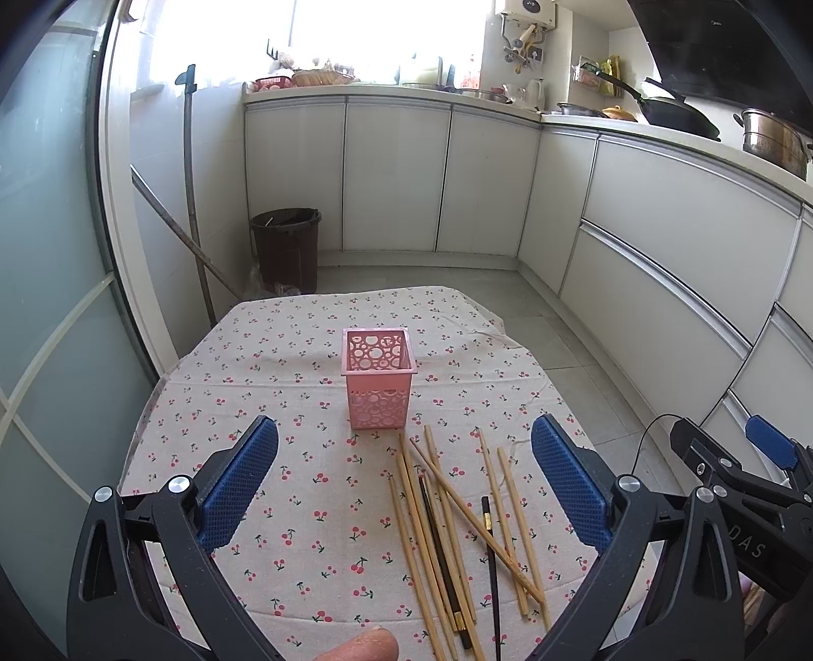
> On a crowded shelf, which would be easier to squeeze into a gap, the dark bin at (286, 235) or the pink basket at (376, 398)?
the pink basket
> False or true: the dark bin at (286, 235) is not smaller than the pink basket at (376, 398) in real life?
true
